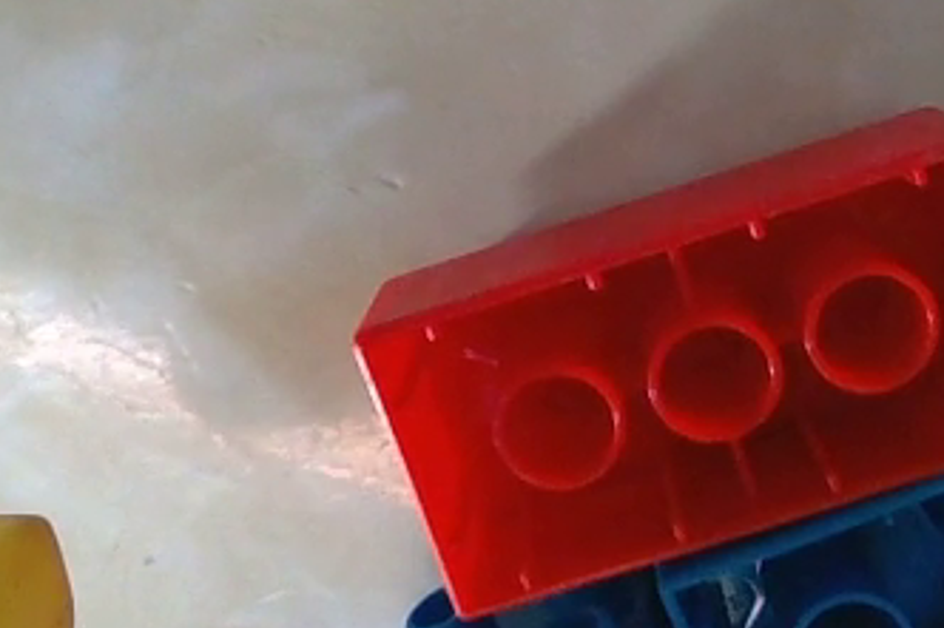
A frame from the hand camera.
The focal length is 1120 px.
### am I lined up on the upturned red brick at 717,353 to within 1.2 inches
Yes.

### How far must you still advance to be level with the upturned red brick at 717,353, in inches? Round it. Number only.
1

